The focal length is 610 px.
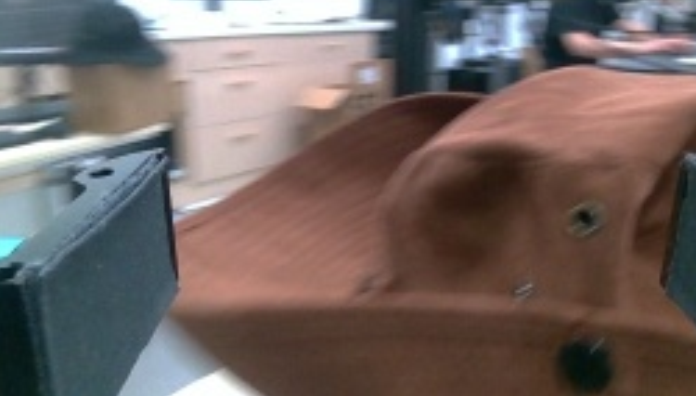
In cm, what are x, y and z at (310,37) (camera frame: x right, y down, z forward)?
(-21.3, -92.1, 342.1)

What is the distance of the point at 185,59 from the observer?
2.886 meters

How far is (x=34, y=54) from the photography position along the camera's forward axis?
5.620 feet

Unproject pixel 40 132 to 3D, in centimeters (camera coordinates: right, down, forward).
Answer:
(-77.4, -16.6, 152.4)

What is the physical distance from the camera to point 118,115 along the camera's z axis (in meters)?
1.521

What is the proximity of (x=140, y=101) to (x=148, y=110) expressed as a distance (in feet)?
0.138

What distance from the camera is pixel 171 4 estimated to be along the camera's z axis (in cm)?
318.8

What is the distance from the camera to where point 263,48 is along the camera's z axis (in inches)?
125.90

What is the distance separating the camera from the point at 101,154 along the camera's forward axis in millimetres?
1483

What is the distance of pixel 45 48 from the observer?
1.740 m

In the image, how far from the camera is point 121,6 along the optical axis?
1.543 meters

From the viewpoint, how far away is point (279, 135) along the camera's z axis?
340.7 centimetres

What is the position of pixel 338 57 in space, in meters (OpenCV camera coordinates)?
(-0.057, -0.853, 3.611)
